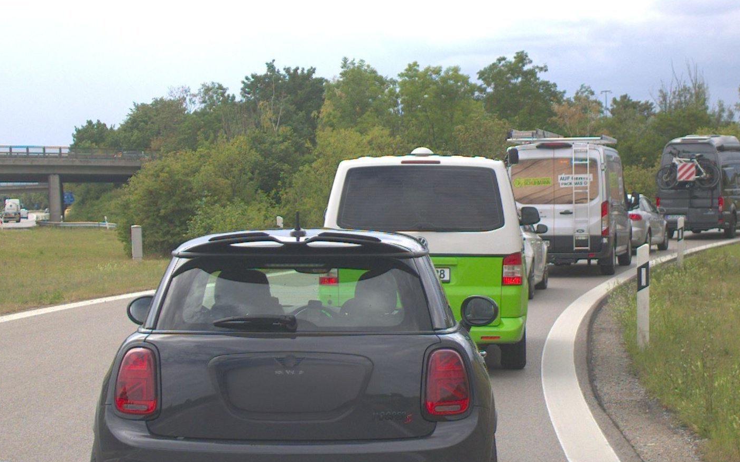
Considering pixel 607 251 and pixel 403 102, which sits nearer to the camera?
pixel 607 251

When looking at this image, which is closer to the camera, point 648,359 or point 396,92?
point 648,359

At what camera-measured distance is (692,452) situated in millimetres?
11771

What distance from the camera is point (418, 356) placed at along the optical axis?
733cm

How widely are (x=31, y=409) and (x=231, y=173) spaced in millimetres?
61340

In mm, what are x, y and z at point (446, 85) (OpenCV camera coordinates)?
(3387, -6389, 80005)

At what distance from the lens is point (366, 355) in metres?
7.29

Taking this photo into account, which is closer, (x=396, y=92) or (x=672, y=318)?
(x=672, y=318)

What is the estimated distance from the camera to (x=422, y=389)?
285 inches

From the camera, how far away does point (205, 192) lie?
66.6 meters

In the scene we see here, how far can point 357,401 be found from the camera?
726 cm

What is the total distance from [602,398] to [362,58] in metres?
66.1

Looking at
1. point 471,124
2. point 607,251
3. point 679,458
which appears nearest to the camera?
point 679,458

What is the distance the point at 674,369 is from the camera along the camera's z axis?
52.1ft

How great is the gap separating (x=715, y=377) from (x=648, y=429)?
6.30 ft

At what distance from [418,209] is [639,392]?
364 centimetres

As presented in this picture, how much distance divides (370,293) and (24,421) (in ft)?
19.5

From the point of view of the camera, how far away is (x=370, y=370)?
7.29 m

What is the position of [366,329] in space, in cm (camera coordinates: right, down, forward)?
(-1, 39, 729)

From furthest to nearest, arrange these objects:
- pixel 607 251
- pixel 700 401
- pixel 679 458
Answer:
pixel 607 251
pixel 700 401
pixel 679 458

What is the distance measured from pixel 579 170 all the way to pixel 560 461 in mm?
22511

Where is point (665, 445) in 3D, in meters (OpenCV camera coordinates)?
(1.97, 1.42, 12.11)

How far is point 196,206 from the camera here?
220ft
